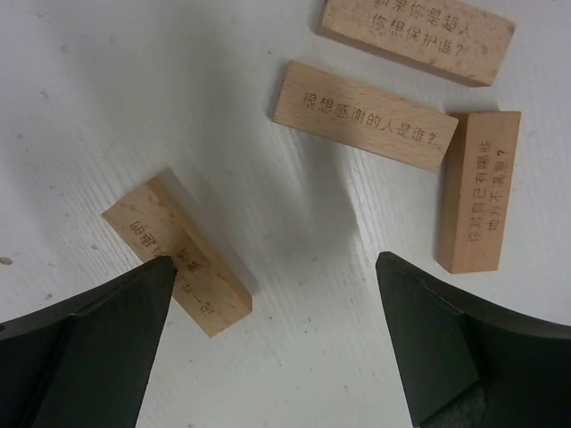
Input: What is the depth value of the spot at (22,310)?
Output: Approx. 16.7 centimetres
Input: please estimate depth for the spot at (42,168)
Output: Approx. 14.8 centimetres
Input: Camera distance of the spot at (356,160)?
Output: Approx. 16.1 centimetres
Input: Seen from the camera, which is farther off, the spot at (352,360) or the spot at (299,129)?
Output: The spot at (352,360)
Input: Nearer to camera: the spot at (512,126), or the spot at (397,329)?
Output: The spot at (397,329)
